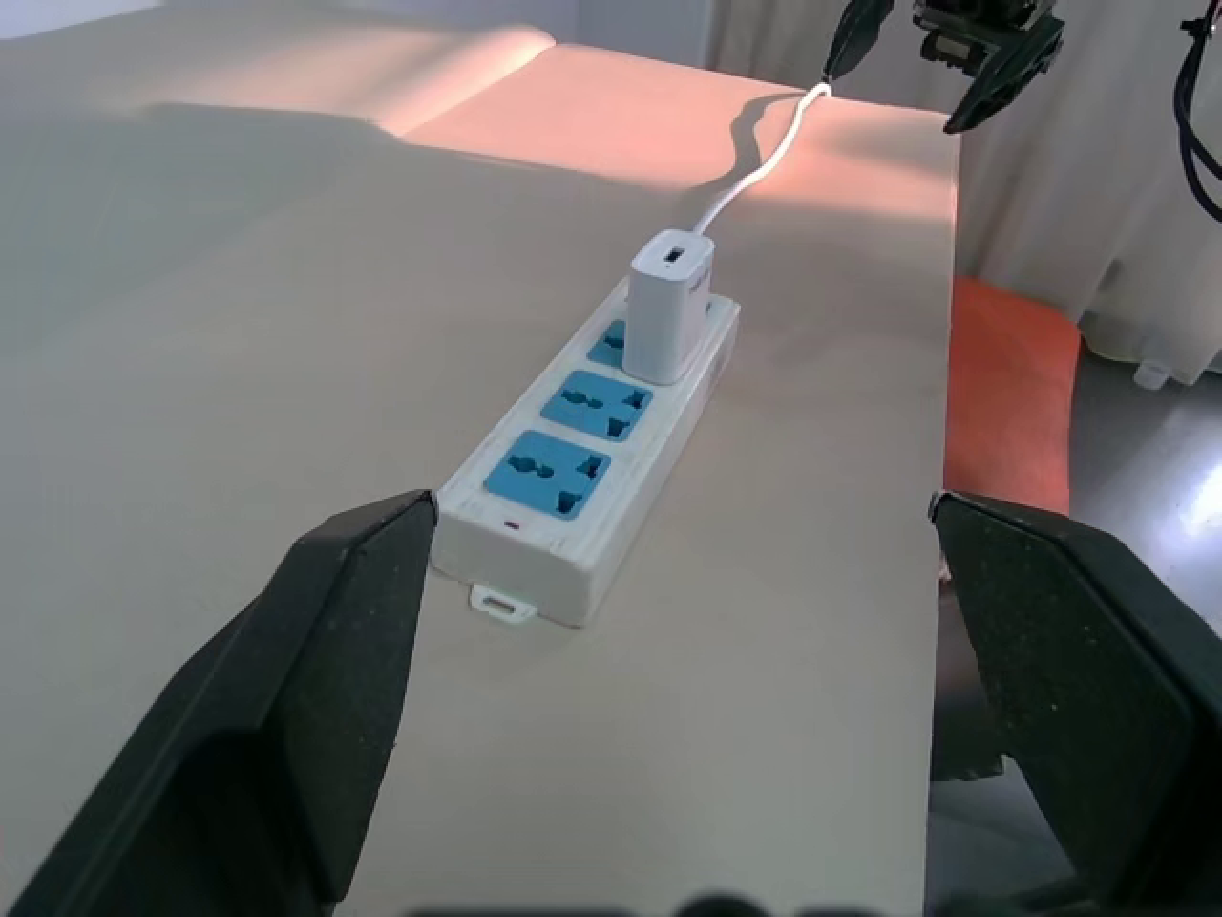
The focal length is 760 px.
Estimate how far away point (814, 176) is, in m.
0.575
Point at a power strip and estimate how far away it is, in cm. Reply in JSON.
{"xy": [545, 507], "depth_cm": 25.1}
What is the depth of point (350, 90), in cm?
64.8
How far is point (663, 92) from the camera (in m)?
0.703
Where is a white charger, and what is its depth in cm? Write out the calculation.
Position in the image: (673, 268)
Opposite edges: (658, 382), (675, 230)
Apparent size = sqrt((675 - 658)**2 + (382 - 230)**2) = 153 px
True size ~ 5.9 cm
Distance = focal length * true size / apparent size = 760 * 5.9 / 153 = 29.3 cm
